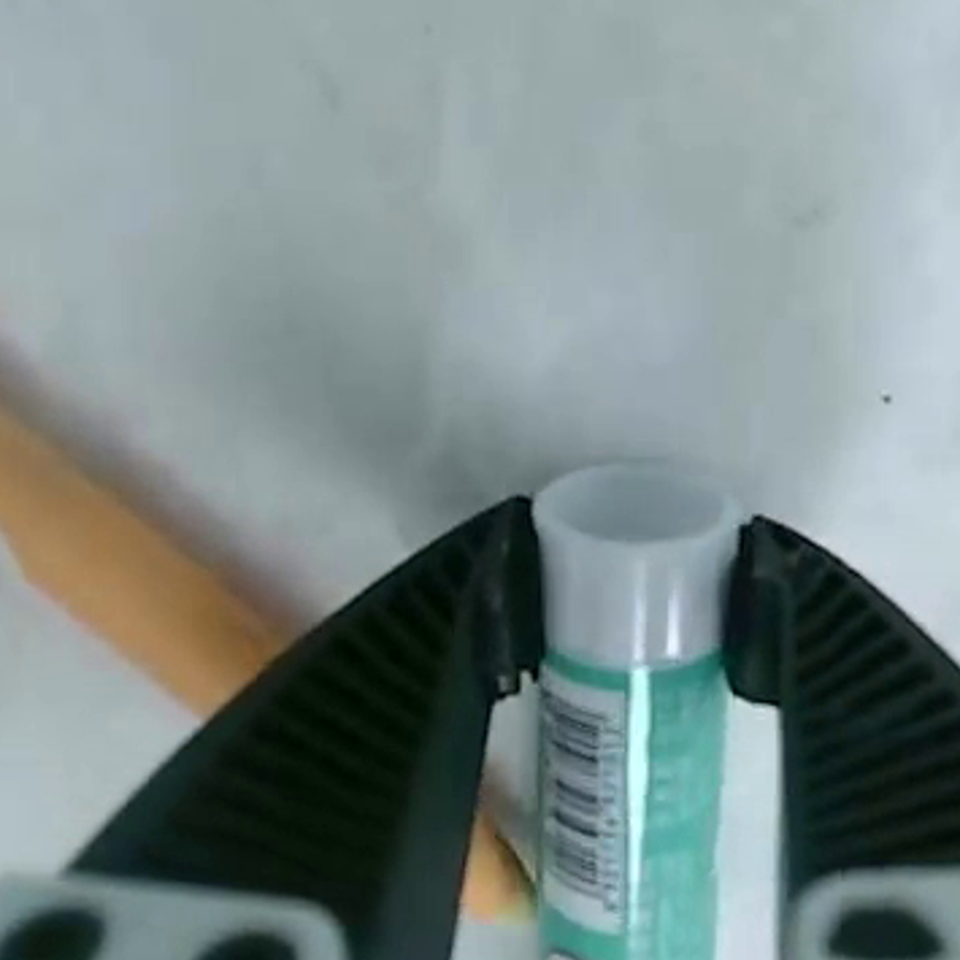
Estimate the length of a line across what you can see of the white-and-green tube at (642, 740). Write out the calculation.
Physical size ~ 2.0 cm
Endpoints: (536, 740), (723, 740)
Apparent size = 723 - 536 = 187 px
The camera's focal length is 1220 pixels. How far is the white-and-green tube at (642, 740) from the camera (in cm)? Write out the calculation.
Distance = focal length * physical size / apparent size = 1220 * 2.0 / 187 = 13.0 cm
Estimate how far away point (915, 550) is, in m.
0.152
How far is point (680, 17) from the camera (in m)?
0.124
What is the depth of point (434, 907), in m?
0.098
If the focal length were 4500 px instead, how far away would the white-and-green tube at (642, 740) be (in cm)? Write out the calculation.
Distance = focal length * physical size / apparent size = 4500 * 2.0 / 187 = 48.1 cm
